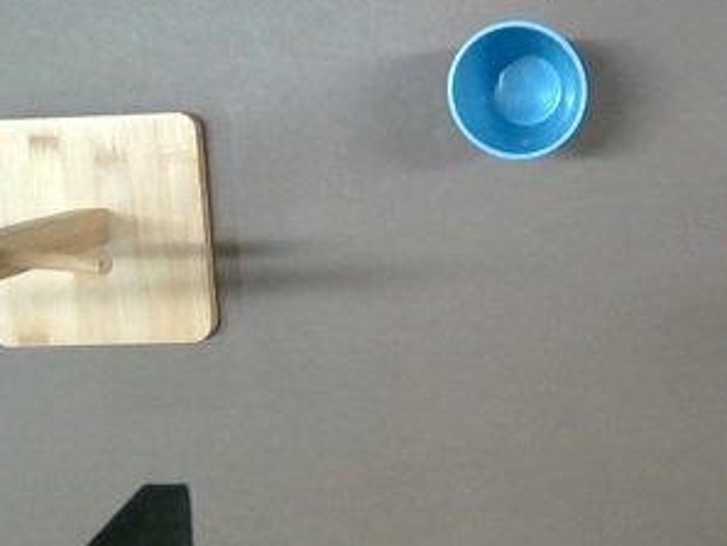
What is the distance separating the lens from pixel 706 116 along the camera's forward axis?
602mm

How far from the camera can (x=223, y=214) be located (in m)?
0.69

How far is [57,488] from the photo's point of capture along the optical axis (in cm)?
75.0

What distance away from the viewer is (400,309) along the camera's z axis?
67.1 cm

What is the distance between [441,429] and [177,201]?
0.24 meters

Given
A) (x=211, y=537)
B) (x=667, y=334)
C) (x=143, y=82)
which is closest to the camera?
(x=667, y=334)

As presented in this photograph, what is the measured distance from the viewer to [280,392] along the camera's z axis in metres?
0.70

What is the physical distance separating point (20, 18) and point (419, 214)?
0.31m

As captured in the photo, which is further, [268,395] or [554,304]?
[268,395]

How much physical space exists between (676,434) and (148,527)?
562 millimetres

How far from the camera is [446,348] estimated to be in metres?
0.67

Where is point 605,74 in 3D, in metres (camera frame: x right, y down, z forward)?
(0.161, -0.132, 0.611)

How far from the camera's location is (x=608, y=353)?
646 millimetres

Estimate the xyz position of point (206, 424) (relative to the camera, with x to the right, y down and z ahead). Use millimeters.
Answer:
(-108, 107, 717)

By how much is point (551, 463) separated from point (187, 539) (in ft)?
1.74

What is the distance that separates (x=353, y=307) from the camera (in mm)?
678

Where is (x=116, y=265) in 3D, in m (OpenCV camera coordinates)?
(-0.167, -0.007, 0.698)

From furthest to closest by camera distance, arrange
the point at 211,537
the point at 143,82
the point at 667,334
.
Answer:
the point at 211,537
the point at 143,82
the point at 667,334

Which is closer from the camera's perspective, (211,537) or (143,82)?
(143,82)

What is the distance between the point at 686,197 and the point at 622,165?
0.159ft

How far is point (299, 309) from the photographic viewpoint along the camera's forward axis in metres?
0.69

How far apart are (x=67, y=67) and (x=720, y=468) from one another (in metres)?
0.53

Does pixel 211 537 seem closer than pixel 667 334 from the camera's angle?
No
